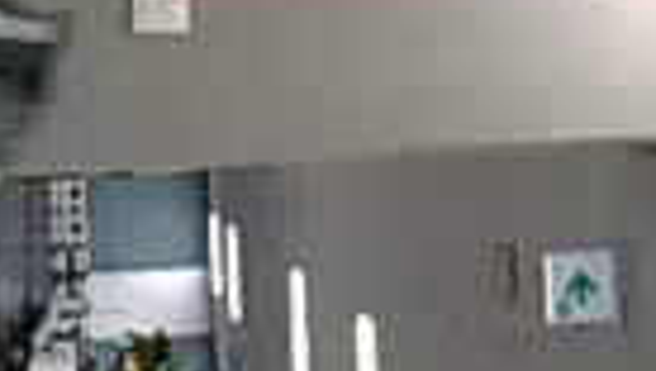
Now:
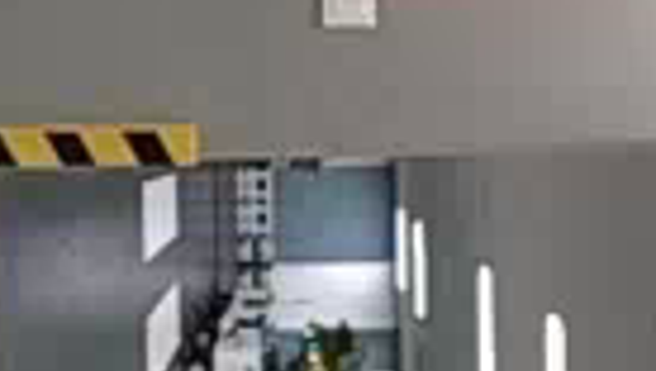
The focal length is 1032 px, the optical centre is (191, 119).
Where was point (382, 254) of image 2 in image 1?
[197, 259]
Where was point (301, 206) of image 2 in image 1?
[114, 214]
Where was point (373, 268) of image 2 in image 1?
[188, 274]
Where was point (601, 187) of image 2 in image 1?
[407, 190]
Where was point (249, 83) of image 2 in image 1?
[56, 92]
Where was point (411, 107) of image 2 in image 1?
[225, 115]
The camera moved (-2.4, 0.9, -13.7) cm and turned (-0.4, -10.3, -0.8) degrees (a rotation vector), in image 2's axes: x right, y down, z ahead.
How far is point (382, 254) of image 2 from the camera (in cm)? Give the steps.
Match in image 1: (197, 259)
Lens distortion: small
Corrected for the turn = (197, 259) rotated by (0.4, 10.3, 0.8) degrees = (383, 255)
Parallax in x = 383 - 382 = 1 px, too small to triangulate
Depth ~ 1212.2 cm
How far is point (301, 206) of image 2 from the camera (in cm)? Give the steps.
Match in image 1: (114, 214)
Lens distortion: small
Corrected for the turn = (114, 214) rotated by (0.4, 10.3, 0.8) degrees = (299, 207)
Parallax in x = 299 - 301 = -2 px, too small to triangulate
Depth ~ 1231.5 cm
